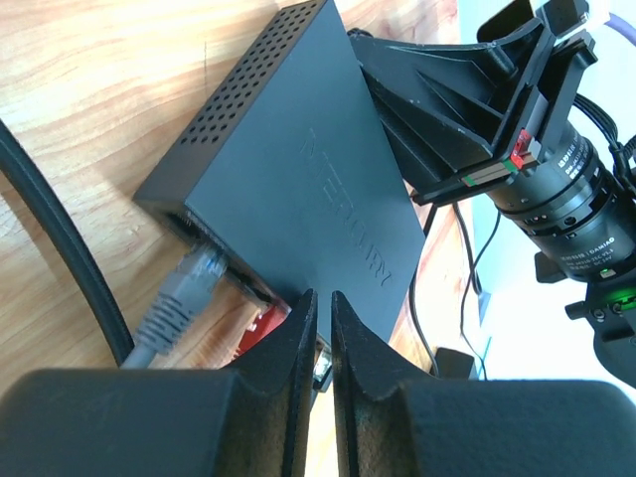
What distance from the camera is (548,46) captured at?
20.2cm

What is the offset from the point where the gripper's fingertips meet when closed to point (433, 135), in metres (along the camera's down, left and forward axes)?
(-0.069, -0.051, 0.028)

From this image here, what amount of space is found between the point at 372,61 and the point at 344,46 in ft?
0.07

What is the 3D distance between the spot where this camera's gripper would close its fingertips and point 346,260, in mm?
27

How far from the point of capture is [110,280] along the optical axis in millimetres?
113

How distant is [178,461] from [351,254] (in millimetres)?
147

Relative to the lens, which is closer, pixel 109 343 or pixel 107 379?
pixel 107 379

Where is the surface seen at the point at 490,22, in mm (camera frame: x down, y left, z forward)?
(-148, -112, 259)

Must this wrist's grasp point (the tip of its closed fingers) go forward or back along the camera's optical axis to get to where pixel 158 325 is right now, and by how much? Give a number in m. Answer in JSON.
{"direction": "back", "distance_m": 0.041}

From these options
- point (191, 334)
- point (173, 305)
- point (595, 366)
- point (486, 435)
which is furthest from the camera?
point (595, 366)

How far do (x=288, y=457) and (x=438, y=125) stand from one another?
0.489 feet

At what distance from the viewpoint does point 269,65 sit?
0.13 meters

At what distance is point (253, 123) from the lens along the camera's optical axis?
4.59 inches

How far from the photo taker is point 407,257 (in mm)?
229

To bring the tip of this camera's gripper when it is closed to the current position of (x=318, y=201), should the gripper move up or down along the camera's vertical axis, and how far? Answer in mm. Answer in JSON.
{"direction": "up", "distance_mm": 36}

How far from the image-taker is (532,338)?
0.64 m

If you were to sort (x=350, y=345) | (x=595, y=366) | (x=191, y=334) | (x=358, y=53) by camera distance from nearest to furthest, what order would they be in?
(x=350, y=345)
(x=191, y=334)
(x=358, y=53)
(x=595, y=366)

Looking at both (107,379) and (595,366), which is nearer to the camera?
(107,379)

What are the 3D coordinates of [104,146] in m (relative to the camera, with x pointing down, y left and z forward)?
(-0.026, 0.061, 0.106)

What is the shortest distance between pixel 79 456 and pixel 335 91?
5.67 inches

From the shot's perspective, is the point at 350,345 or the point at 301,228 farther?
the point at 301,228

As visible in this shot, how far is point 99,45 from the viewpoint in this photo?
102 mm

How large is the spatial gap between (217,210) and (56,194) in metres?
0.04

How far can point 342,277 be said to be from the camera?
6.65 inches

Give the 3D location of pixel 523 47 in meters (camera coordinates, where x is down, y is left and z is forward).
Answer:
(-0.103, -0.105, 0.203)

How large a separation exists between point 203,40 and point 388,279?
14.1 cm

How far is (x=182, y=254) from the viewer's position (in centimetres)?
13.2
